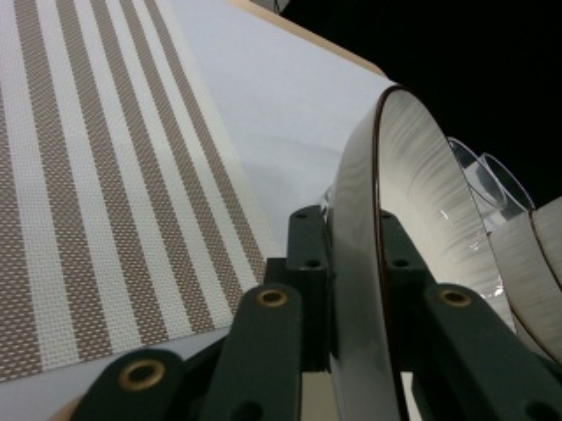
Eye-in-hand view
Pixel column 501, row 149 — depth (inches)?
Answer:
About 46.8 inches from the camera.
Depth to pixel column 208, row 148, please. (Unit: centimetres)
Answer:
Close to 25.6 centimetres.
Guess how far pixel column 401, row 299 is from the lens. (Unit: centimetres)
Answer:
Looks like 7.7 centimetres.
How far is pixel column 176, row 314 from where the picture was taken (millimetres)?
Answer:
Close to 174 millimetres.
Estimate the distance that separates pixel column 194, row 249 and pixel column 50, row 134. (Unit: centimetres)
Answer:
The distance is about 8.9 centimetres.
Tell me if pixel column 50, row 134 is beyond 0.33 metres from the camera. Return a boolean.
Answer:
False
